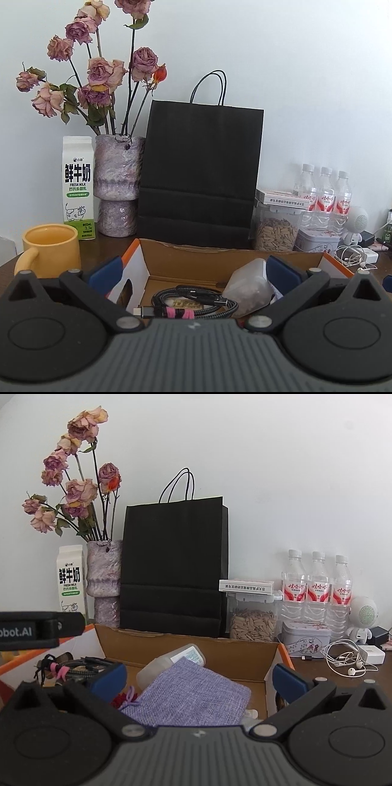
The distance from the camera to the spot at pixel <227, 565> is 51 centimetres.
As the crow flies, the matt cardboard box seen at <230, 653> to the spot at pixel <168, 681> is 14 centimetres.
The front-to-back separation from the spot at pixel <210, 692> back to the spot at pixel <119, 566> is 35 centimetres.
